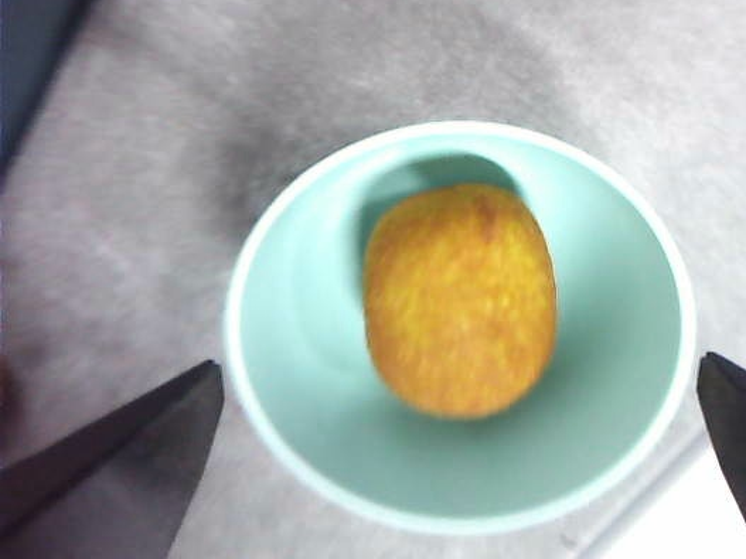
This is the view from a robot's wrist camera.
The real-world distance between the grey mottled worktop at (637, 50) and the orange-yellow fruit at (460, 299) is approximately 94 millimeters.
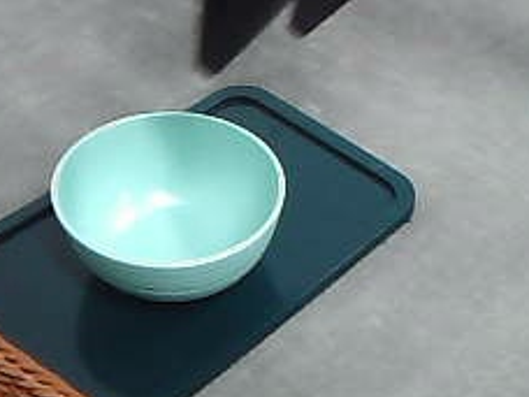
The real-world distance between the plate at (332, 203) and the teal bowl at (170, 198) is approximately 98 millimeters.
